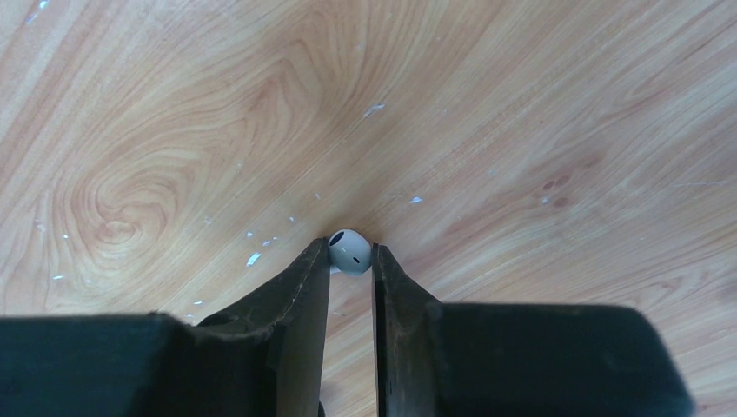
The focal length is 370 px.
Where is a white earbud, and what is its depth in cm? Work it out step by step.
Position in the image: (348, 248)
Edges: (349, 229), (349, 274)
Apparent size = 274 - 229 = 45 px
Actual size ≈ 1.8 cm
Depth = focal length * actual size / apparent size = 370 * 1.8 / 45 = 14.8 cm
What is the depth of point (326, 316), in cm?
16.7
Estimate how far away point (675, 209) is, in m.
0.154
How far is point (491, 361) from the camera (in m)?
0.032
